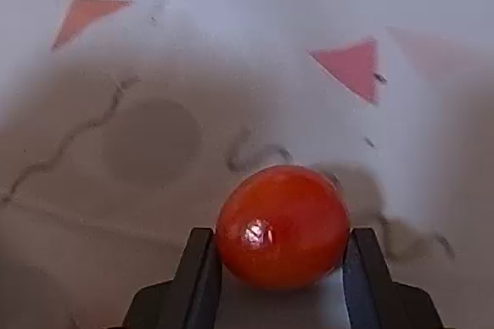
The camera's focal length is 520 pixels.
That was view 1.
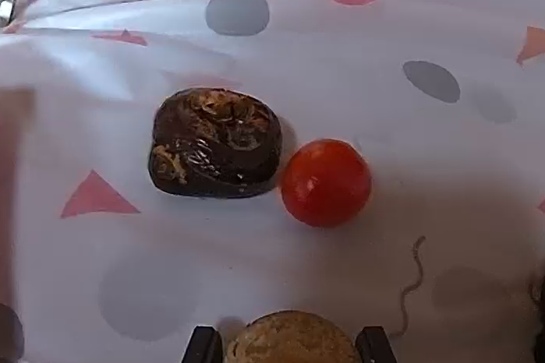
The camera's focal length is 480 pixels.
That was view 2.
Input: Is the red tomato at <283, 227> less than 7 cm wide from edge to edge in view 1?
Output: yes
